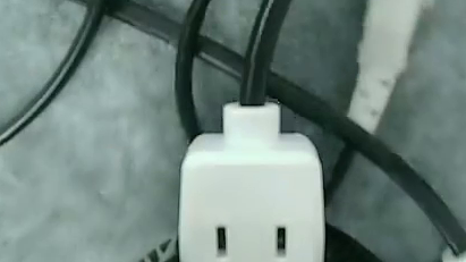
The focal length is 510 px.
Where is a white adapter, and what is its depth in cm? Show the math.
Pixel: (251, 197)
Endpoints: (179, 236), (323, 236)
Size in pixels = 323 − 179 = 144 px
True size ≈ 2.9 cm
Depth = focal length × true size / size in pixels = 510 × 2.9 / 144 = 10.3 cm
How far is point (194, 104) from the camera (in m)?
0.122
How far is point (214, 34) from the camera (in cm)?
12.1
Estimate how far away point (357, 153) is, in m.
0.131
